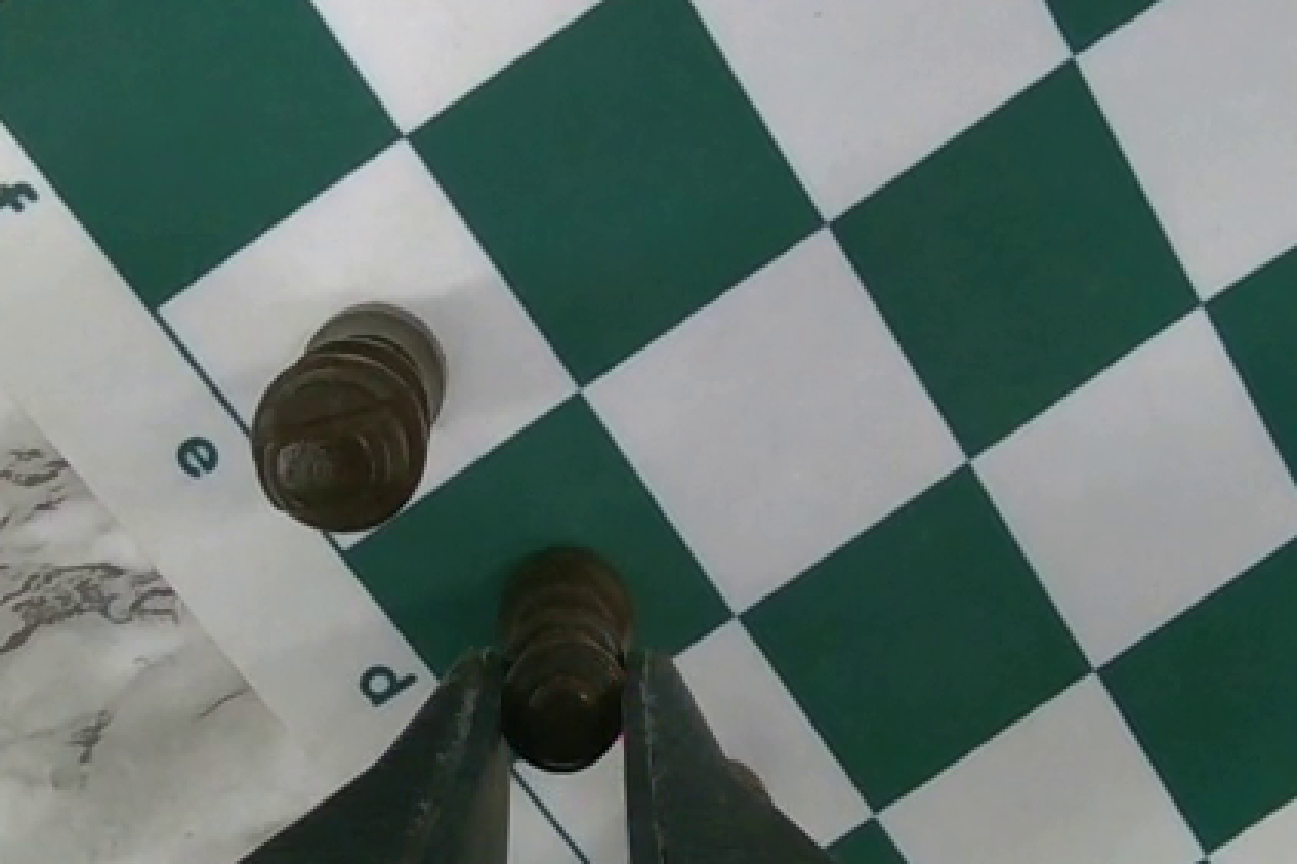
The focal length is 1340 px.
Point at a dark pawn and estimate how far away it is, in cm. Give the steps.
Pixel: (354, 398)
Edge pixels: (263, 395), (427, 435)
Size in the image = √((427 − 263)² + (435 − 395)²) = 169 px
Real size ≈ 1.5 cm
Distance from the camera = focal length × real size ÷ size in the image = 1340 × 1.5 ÷ 169 = 11.9 cm
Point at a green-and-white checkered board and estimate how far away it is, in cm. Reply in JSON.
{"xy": [1132, 207], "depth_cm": 17.1}
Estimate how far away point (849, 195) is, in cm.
16.6
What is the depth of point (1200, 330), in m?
0.18
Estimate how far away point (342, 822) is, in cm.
9.5
